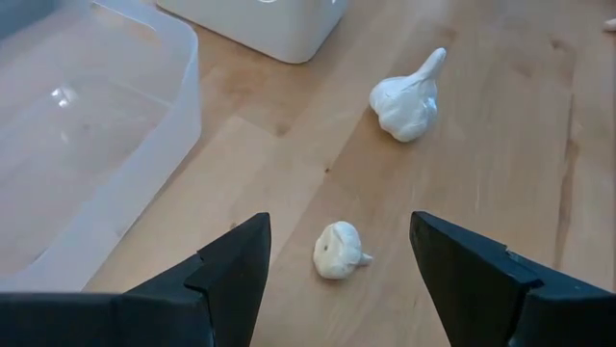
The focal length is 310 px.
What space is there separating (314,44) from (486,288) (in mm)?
273

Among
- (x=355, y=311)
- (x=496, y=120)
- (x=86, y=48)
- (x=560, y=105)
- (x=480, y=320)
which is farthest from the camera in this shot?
(x=560, y=105)

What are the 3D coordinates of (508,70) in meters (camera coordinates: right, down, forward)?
(0.222, -0.118, 0.346)

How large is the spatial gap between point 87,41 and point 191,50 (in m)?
0.151

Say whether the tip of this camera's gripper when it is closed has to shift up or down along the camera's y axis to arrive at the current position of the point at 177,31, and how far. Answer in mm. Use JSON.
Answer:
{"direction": "up", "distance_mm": 111}

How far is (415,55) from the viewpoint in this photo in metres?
0.335

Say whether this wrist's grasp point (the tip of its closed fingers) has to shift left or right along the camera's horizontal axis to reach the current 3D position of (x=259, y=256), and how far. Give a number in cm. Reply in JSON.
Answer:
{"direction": "left", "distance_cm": 2.5}

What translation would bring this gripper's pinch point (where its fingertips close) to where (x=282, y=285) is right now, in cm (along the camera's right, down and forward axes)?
(-2.8, 5.2, 9.3)

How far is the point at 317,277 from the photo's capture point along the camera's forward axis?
0.209 metres

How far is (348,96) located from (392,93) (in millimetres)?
49

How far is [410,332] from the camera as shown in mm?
200

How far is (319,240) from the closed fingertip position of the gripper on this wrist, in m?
0.103

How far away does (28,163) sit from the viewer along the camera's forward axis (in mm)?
217

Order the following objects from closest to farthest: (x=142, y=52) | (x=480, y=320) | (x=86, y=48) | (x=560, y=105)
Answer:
(x=480, y=320)
(x=142, y=52)
(x=86, y=48)
(x=560, y=105)

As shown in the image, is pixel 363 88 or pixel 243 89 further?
pixel 363 88

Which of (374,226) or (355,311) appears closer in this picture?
(355,311)

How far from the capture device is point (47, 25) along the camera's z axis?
28.0 cm

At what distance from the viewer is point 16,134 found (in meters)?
0.226

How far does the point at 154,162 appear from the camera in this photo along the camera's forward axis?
0.659 feet

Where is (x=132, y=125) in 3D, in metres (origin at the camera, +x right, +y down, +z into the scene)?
(-0.140, -0.040, 0.244)

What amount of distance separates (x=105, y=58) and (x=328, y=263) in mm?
261

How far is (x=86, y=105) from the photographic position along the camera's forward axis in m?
0.247

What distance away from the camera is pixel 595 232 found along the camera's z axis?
0.848ft

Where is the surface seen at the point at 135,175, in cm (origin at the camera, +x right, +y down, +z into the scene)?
(-10.5, 0.0, 18.7)

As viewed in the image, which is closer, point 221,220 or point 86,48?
point 221,220

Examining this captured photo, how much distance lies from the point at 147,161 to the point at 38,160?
0.317 ft

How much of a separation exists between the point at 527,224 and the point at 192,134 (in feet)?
0.908
